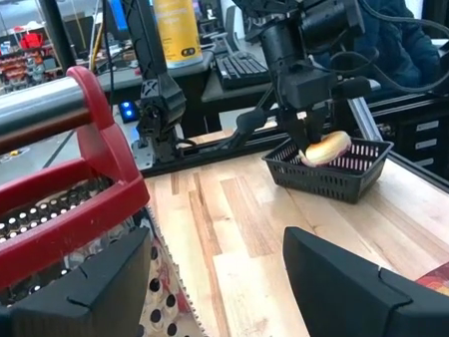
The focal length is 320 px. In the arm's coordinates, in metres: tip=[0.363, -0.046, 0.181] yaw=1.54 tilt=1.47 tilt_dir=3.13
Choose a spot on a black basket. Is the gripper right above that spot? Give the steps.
Black basket: at (338, 180)
Going straight down, the gripper lands: below the picture
Offset right in the picture ≈ 0.158 m
Offset up in the picture ≈ 0.297 m
Picture right, in the arm's axes = (cos(yaw), sin(yaw)) = (cos(1.54), sin(1.54)) = (0.031, 1.000)
Picture up, in the arm's axes = (-sin(yaw), cos(yaw)) = (-1.000, 0.031)
Move = offset right × picture right + offset up × picture up = 0.158 × (0.031, 1.000) + 0.297 × (-1.000, 0.031) = (-0.292, 0.167) m
New position = tip + move = (0.363, -0.046) + (-0.292, 0.167) = (0.071, 0.121) m
Distance to move = √((-0.292)² + 0.167²) = 0.336 m
Lined up (within 0.02 m)? 0.336 ≥ 0.02, so no
